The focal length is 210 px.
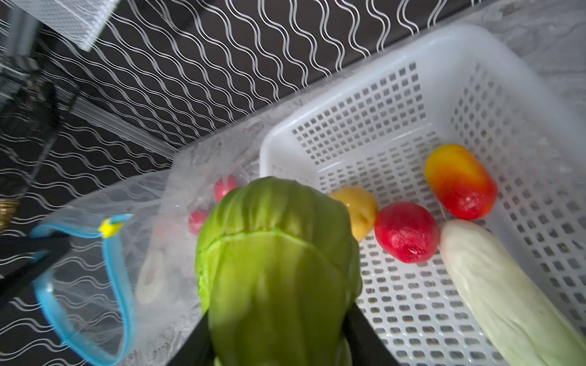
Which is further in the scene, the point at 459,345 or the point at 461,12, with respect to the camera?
the point at 461,12

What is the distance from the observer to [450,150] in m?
0.22

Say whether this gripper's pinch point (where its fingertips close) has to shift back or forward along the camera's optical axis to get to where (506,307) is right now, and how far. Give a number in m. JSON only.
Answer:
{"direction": "forward", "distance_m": 0.060}

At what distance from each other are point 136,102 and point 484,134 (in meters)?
0.75

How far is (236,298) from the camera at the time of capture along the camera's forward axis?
6.4cm

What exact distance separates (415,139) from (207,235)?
301mm

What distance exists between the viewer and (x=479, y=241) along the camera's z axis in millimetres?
179

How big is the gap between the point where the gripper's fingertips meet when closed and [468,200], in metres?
0.21

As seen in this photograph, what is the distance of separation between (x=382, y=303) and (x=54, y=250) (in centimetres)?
34.9

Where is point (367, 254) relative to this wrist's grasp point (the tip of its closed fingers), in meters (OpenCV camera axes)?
(0.111, 0.044, 0.171)

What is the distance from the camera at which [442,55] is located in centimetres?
21.0

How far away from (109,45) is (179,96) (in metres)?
0.16

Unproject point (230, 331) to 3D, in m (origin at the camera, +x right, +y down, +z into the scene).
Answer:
(-0.016, 0.043, 0.061)

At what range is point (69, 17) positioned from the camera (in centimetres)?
25.5

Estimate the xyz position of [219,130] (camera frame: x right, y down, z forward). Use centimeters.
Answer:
(-19.6, -13.4, 63.3)

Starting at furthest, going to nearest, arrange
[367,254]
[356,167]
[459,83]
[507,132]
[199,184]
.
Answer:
[199,184], [356,167], [367,254], [459,83], [507,132]

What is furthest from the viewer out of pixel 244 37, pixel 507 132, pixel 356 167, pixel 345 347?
pixel 244 37

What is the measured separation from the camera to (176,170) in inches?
26.59

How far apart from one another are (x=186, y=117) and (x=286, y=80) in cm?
33.8

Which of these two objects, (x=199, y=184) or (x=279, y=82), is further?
(x=199, y=184)

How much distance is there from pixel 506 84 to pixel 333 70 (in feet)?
1.08

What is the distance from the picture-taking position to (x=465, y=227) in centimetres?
19.0

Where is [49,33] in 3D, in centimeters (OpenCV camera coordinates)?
(-48.7, -28.3, 42.6)

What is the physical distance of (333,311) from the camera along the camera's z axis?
0.07 metres

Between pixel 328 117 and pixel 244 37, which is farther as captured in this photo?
pixel 244 37

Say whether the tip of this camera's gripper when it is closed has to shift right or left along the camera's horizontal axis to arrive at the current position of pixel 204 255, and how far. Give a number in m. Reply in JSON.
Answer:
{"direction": "left", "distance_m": 0.028}

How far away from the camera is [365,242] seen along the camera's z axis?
272 mm
